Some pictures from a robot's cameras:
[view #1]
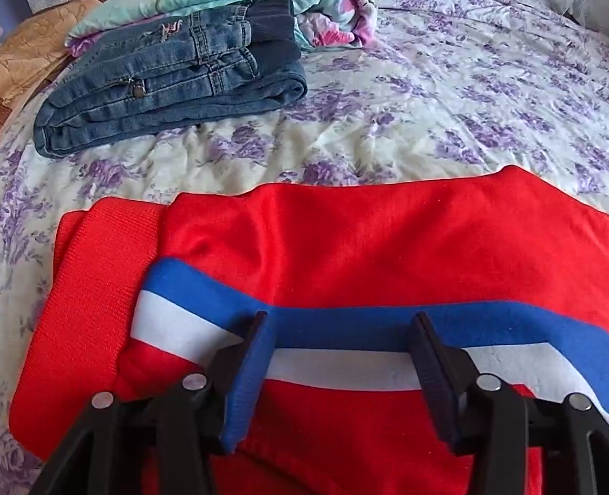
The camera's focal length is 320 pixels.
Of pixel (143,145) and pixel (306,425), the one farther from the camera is pixel (143,145).
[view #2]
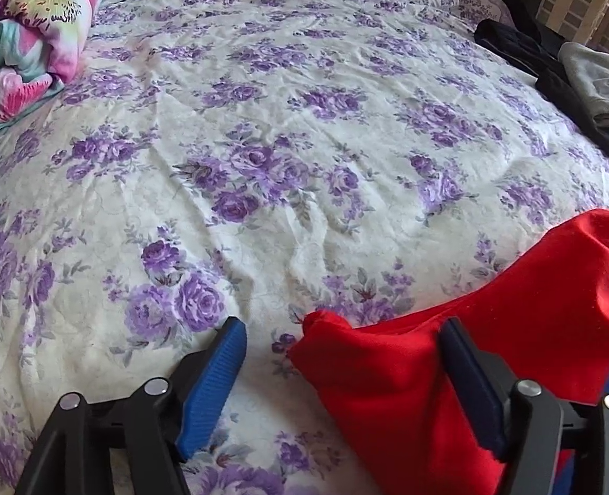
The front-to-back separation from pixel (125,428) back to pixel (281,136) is 13.1 centimetres.
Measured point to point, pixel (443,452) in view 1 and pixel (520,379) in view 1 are 4.2 centimetres apart.
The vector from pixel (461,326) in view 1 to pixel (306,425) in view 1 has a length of 7.0 centimetres.
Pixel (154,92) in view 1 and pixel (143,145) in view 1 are 4.1 centimetres apart.
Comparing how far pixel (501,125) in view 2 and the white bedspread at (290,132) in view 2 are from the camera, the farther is pixel (501,125) in view 2.
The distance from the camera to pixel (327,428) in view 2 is 9.4 centimetres.
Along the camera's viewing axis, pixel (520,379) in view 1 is 9.5 centimetres out.
